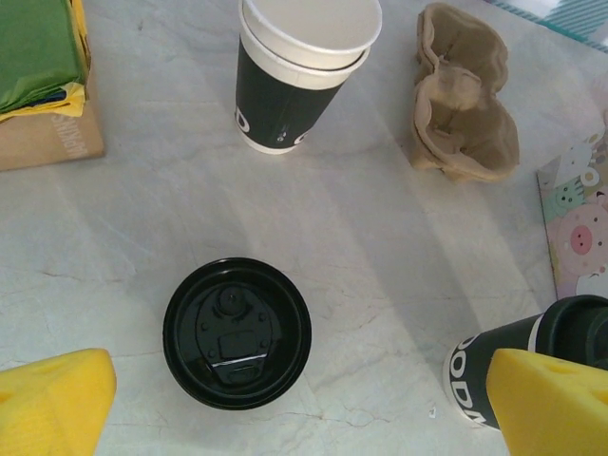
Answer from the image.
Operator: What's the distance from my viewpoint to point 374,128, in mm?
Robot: Approx. 367 mm.
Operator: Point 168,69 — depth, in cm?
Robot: Approx. 32.2 cm.
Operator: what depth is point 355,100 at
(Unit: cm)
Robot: Approx. 37.4 cm.
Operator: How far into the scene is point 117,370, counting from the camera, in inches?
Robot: Approx. 8.9 in.
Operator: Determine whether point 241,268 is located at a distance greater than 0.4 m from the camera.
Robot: No.
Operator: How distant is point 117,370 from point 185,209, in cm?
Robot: Approx. 11.7 cm.
